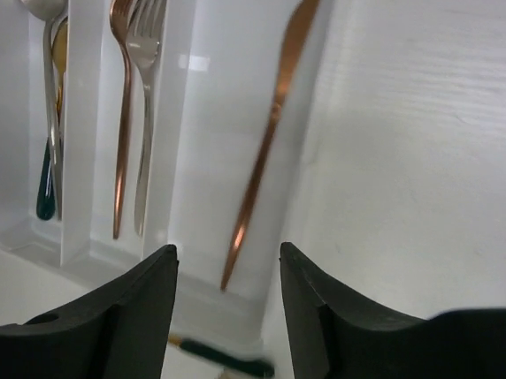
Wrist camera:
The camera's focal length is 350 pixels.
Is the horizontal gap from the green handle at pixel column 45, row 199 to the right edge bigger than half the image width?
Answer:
Yes.
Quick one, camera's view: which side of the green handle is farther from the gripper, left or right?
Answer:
Left.
